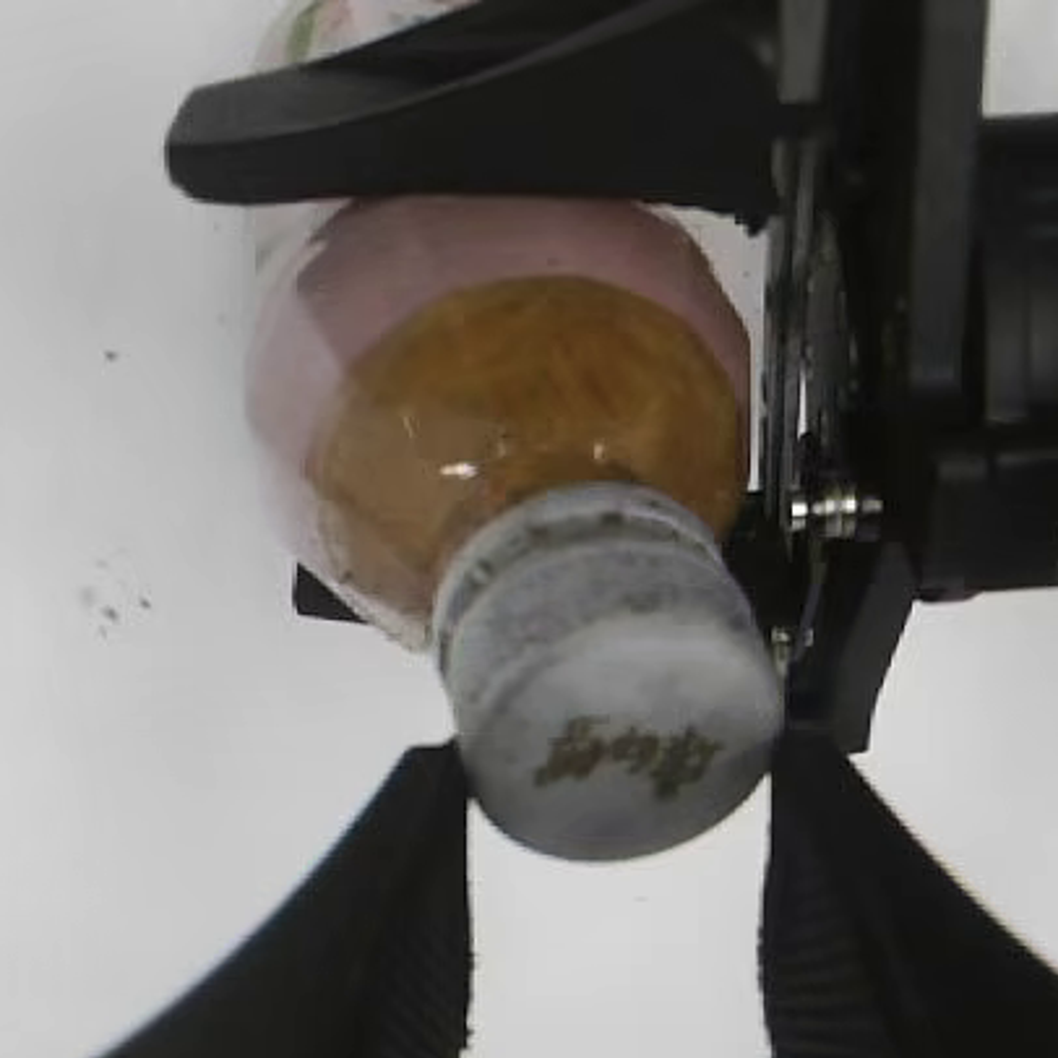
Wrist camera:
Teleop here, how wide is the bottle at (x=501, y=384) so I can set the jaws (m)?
0.053

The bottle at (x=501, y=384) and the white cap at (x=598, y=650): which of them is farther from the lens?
bottle

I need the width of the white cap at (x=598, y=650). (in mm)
28

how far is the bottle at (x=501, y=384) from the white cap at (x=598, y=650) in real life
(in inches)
1.5

